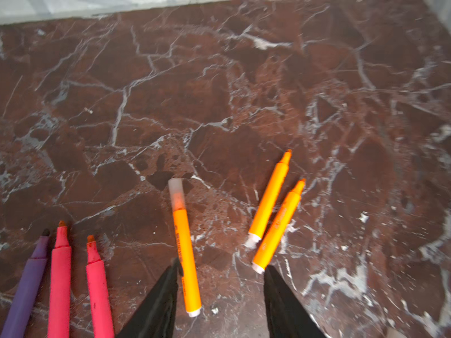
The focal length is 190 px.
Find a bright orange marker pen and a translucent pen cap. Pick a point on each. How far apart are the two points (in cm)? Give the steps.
Bright orange marker pen: pixel (279, 174), depth ≈ 24.2 cm
Translucent pen cap: pixel (176, 182), depth ≈ 22.2 cm
Difference across the image ≈ 12.7 cm
Depth difference = 24.2 - 22.2 = 2.0 cm
Straight-line distance = √(difference across the image² + depth difference²) = √(12.7² + 2.0²) = 12.9 cm
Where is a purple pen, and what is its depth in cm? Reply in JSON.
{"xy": [35, 266], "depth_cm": 18.0}
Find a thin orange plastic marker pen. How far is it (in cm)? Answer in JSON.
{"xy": [191, 289], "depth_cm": 19.1}
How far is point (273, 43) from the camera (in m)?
0.32
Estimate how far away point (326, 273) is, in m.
0.23
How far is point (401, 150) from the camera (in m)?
0.29
